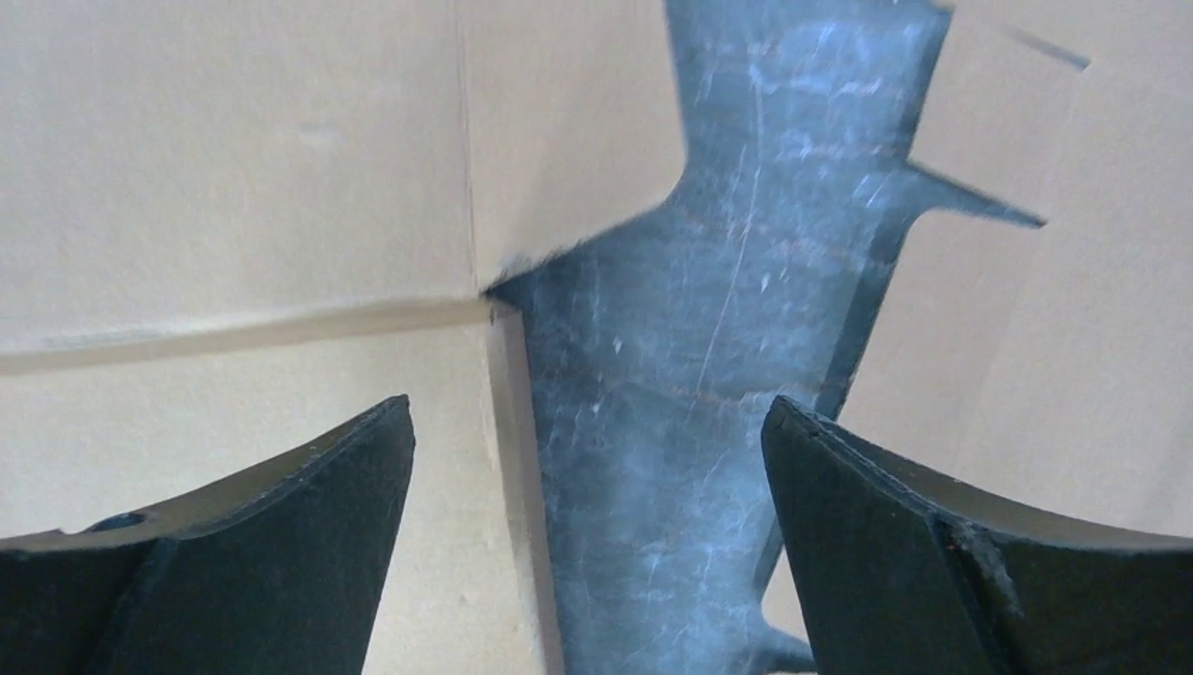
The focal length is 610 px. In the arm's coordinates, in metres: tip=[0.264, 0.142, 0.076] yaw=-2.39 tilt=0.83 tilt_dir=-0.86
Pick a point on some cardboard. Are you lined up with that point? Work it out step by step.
Cardboard: at (1020, 383)
Going straight down, the gripper lands at: (579, 374)
Error right in the image ≈ 0.163 m
Error up in the image ≈ -0.003 m
Image right, in the arm's axes = (cos(yaw), sin(yaw)) = (cos(-2.39), sin(-2.39)) = (-0.731, -0.683)
Image up, in the arm's axes = (-sin(yaw), cos(yaw)) = (0.683, -0.731)
Move = error right · image right + error up · image up = 0.163 · (-0.731, -0.683) + (-0.003) · (0.683, -0.731) = (-0.121, -0.109) m
Goal = tip + move = (0.264, 0.142) + (-0.121, -0.109) = (0.143, 0.033) m
Distance to move = √((-0.121)² + (-0.109)²) = 0.163 m
Lined up (within 0.02 m)? 0.163 ≥ 0.02, so no
